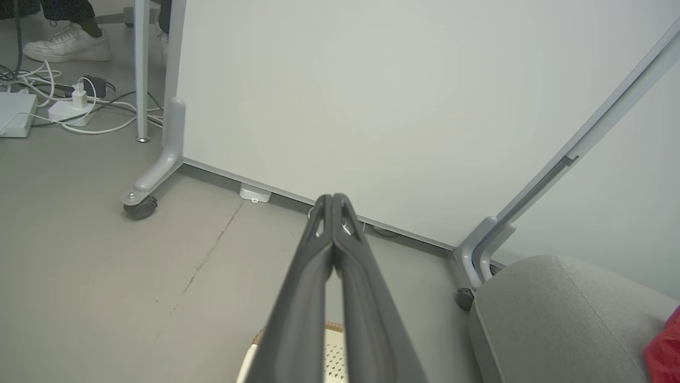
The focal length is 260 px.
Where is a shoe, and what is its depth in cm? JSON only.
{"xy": [71, 46], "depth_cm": 103.2}
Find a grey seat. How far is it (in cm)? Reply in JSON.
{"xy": [567, 321], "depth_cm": 44.7}
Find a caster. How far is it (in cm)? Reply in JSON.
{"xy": [140, 210], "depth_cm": 60.1}
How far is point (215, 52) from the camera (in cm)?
57.5
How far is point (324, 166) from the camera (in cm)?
72.7
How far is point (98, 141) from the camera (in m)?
0.76
